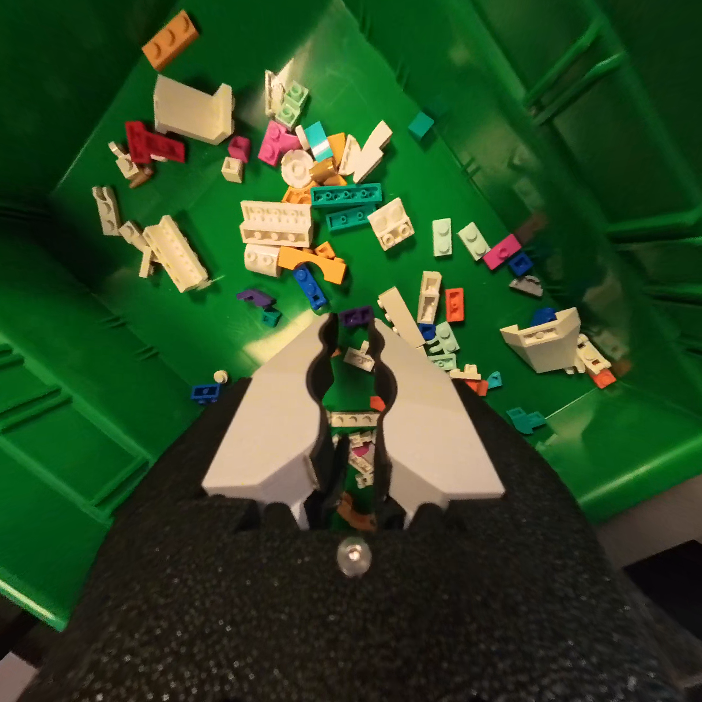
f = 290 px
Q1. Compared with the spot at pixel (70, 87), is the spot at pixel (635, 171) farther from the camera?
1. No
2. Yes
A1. 1

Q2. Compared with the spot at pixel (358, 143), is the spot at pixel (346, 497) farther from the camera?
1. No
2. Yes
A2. 2

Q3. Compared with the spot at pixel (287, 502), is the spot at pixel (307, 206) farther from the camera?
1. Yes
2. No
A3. 1

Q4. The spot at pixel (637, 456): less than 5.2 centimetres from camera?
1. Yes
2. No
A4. 2

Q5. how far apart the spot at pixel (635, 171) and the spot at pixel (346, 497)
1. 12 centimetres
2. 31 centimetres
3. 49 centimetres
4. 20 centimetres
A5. 4

